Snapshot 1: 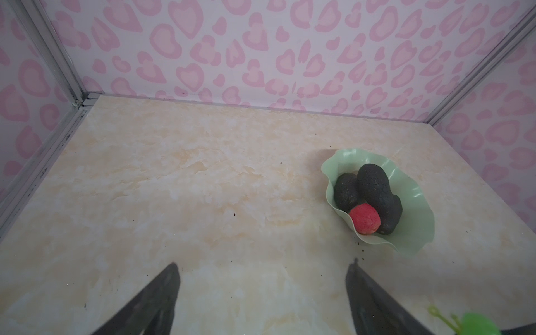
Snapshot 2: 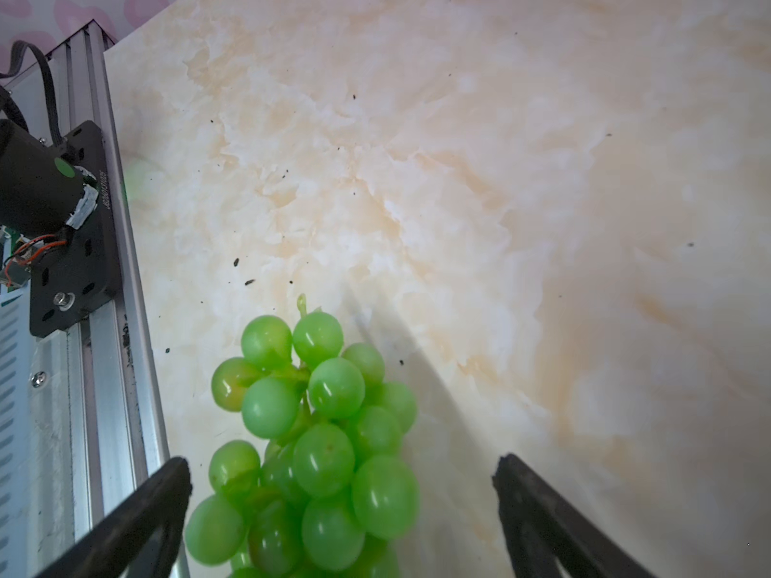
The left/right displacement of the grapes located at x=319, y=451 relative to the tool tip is 0.4 centimeters left.
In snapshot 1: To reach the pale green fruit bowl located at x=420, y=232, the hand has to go right.
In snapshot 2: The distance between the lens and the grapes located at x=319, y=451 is 8.9 centimeters.
